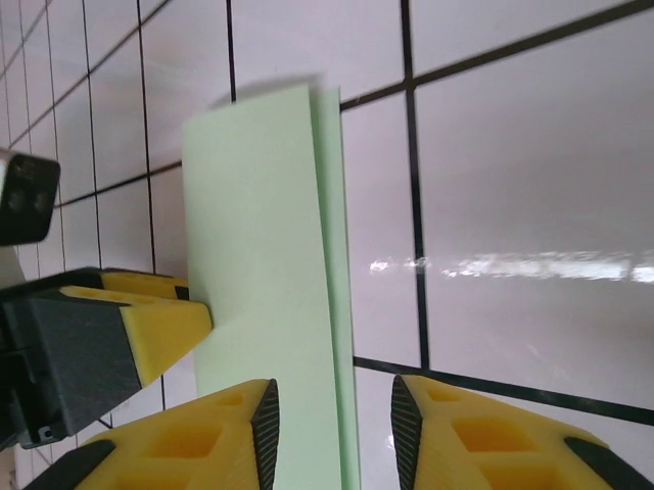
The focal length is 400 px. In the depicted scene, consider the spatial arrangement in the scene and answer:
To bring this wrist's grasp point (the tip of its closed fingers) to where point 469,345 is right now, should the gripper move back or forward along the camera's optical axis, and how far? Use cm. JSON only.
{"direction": "forward", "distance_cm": 3.5}

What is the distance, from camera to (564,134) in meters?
0.108

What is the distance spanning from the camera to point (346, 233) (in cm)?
15.9

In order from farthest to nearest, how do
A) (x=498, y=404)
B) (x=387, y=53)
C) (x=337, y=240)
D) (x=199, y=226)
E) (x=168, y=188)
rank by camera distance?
1. (x=168, y=188)
2. (x=199, y=226)
3. (x=337, y=240)
4. (x=387, y=53)
5. (x=498, y=404)

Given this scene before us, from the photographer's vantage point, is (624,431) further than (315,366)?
No

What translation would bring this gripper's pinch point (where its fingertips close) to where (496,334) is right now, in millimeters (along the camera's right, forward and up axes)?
(50, 29, 8)

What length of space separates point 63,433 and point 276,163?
0.145 meters

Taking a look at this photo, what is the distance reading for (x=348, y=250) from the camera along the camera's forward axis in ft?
0.522

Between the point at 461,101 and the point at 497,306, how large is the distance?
65 mm

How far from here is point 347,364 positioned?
16.2 centimetres

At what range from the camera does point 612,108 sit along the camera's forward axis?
0.100 meters

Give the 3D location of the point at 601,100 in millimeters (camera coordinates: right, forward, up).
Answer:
(70, 102, 38)

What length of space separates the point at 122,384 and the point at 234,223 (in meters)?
0.085

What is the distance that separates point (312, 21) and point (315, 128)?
0.144ft

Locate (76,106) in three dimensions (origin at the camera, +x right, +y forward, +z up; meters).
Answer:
(-0.225, 0.359, 0.128)

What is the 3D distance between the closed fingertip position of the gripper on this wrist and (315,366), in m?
0.083

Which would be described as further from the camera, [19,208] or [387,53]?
[19,208]

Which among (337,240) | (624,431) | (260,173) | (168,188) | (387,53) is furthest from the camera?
(168,188)

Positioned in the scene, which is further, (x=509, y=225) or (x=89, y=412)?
(x=89, y=412)

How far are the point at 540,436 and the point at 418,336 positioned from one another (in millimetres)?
78

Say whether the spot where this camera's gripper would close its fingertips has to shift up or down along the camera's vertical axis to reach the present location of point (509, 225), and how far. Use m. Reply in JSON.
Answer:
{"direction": "up", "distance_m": 0.042}

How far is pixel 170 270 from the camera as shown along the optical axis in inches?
10.10

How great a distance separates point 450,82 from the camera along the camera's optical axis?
0.420ft

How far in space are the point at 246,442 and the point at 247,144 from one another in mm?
150

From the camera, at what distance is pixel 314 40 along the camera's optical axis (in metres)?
0.165

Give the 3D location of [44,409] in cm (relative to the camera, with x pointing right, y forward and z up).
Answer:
(-12.0, 17.0, -6.8)

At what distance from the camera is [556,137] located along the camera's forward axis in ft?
0.357
